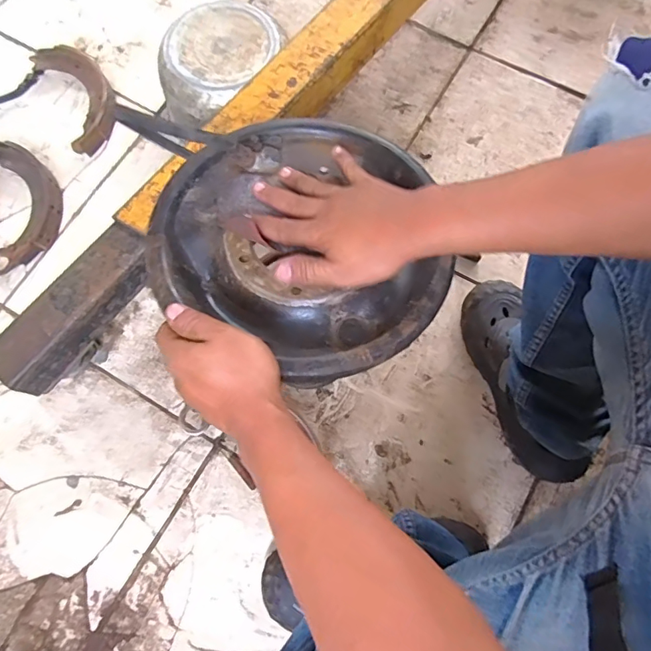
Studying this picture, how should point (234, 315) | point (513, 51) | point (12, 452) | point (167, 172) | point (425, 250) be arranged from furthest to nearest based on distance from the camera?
point (513, 51), point (12, 452), point (167, 172), point (234, 315), point (425, 250)

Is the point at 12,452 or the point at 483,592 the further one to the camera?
the point at 12,452

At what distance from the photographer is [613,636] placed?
26.7cm

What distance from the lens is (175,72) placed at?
71.4 cm

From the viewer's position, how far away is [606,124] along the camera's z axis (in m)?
0.396

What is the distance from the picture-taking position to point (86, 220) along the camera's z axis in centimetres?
79.8

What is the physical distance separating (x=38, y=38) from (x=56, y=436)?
70.9 cm

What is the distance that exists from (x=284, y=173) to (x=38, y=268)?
0.515 meters

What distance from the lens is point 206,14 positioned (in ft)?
2.436

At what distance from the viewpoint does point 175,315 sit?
38.7 centimetres

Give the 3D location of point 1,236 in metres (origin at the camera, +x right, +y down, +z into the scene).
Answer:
(-0.513, -0.140, 0.776)

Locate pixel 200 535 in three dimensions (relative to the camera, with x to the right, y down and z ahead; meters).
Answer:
(-0.169, 0.284, 0.663)

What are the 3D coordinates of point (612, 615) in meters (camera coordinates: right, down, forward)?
(0.160, 0.162, 0.273)

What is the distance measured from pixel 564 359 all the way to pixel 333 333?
267 millimetres

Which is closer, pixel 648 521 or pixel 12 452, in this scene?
pixel 648 521

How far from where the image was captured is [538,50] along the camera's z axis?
34.56 inches

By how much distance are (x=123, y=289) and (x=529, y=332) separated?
48.4 cm

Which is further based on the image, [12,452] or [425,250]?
[12,452]

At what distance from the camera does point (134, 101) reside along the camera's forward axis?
848 millimetres

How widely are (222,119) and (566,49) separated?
25.61 inches

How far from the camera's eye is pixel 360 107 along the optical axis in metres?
0.846

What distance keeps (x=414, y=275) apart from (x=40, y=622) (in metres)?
0.657

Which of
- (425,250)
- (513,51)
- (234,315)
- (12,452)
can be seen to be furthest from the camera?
(513,51)
